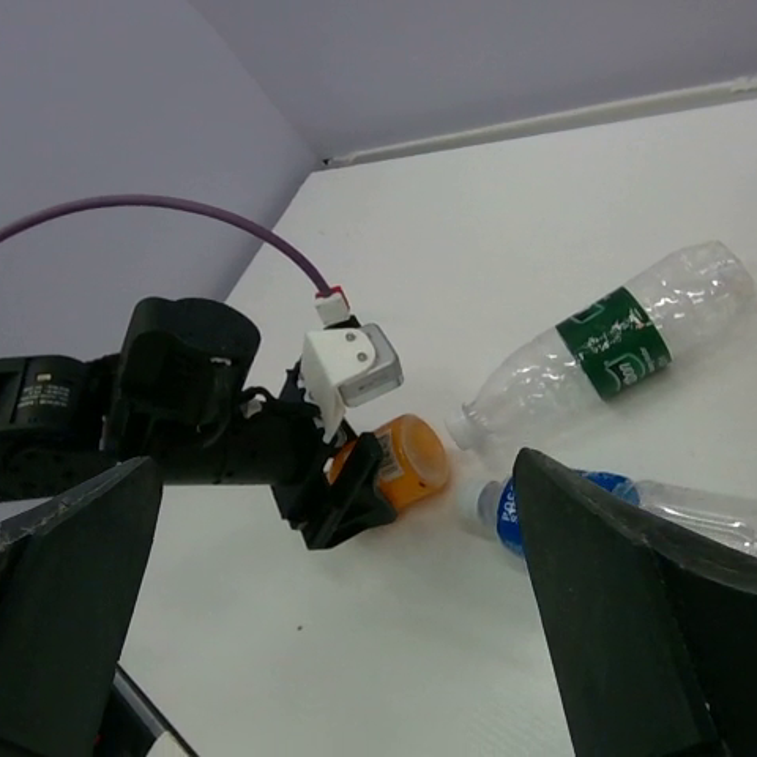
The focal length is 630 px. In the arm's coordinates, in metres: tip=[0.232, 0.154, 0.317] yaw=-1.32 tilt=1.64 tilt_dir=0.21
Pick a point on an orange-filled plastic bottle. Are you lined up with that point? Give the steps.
Orange-filled plastic bottle: pixel (412, 473)
Spot straight below the gripper: (663, 743)
Gap right in the picture ~ -0.108 m
Gap up in the picture ~ 0.186 m
Picture right, in the arm's axes = (cos(yaw), sin(yaw)) = (cos(-1.32), sin(-1.32)) = (0.248, -0.969)
Picture up, in the arm's axes = (-sin(yaw), cos(yaw)) = (0.969, 0.248)
Move = gap right * picture right + gap up * picture up = -0.108 * (0.248, -0.969) + 0.186 * (0.969, 0.248) = (0.153, 0.151) m
Target = tip + move = (0.232, 0.154) + (0.153, 0.151) = (0.385, 0.305) m
Length of the move = sqrt(0.153**2 + 0.151**2) = 0.215 m
Lined up (within 0.02 m)? 0.215 >= 0.02, so no
